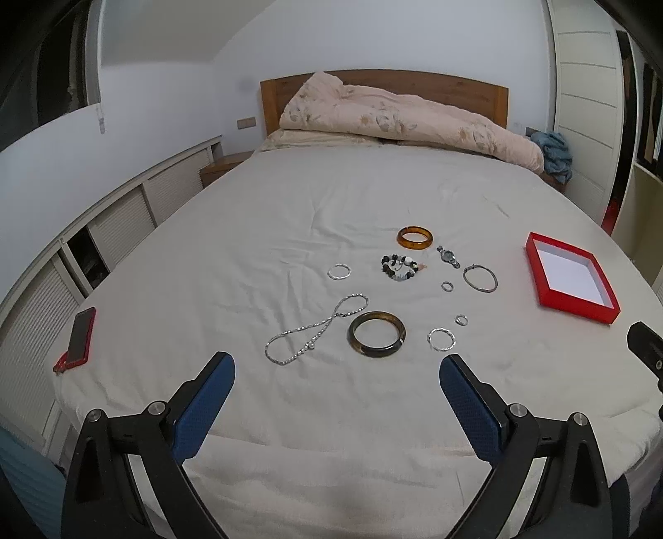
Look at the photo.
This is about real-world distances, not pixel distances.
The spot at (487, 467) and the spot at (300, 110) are 165.1 centimeters apart.
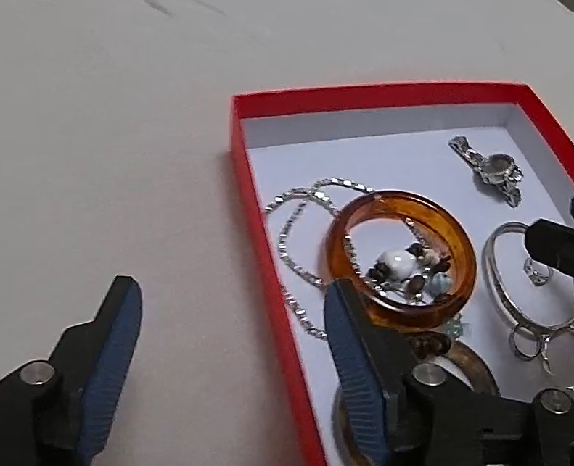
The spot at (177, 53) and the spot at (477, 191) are 22.1 centimeters apart.
